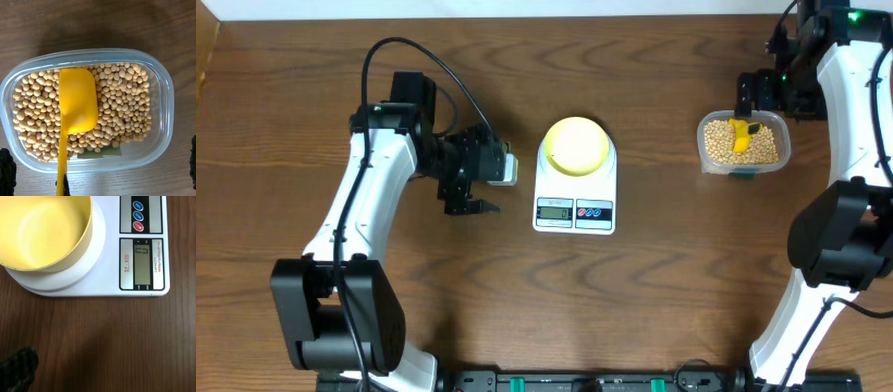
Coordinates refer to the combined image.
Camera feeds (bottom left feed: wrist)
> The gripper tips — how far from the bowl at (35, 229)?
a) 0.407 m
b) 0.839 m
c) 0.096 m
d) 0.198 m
d
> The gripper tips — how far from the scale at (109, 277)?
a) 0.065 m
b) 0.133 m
b
